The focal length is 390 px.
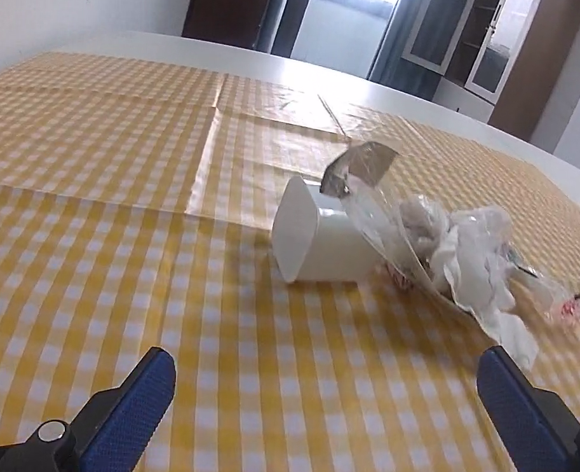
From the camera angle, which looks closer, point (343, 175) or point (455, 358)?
point (343, 175)

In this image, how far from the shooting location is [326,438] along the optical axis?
17.1 cm

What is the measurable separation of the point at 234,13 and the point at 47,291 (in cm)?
229.5

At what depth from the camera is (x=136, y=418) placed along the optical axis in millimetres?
89

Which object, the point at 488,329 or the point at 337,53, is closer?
the point at 488,329

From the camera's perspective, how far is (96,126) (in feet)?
1.256

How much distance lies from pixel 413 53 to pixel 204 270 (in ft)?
11.085

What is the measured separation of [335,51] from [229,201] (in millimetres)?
3528

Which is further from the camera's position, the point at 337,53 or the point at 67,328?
the point at 337,53

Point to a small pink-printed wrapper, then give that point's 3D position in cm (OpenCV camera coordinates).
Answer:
(575, 307), at (26.6, 6.6, 29.0)

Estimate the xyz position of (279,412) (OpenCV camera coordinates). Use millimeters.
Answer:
(-6, 86, 178)

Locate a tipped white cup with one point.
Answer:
(321, 243)

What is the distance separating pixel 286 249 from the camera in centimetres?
26.1

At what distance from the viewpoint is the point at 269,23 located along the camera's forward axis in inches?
114.33

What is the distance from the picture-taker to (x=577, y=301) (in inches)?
11.32

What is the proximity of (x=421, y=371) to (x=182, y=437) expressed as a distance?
0.482 feet

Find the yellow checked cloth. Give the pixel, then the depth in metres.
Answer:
(4, 272), 0.194 metres

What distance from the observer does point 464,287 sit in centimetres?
24.0

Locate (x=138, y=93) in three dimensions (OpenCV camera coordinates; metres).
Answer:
(-0.217, -0.200, 0.499)

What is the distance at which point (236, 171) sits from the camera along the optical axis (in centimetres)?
37.5

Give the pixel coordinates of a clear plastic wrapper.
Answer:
(385,215)
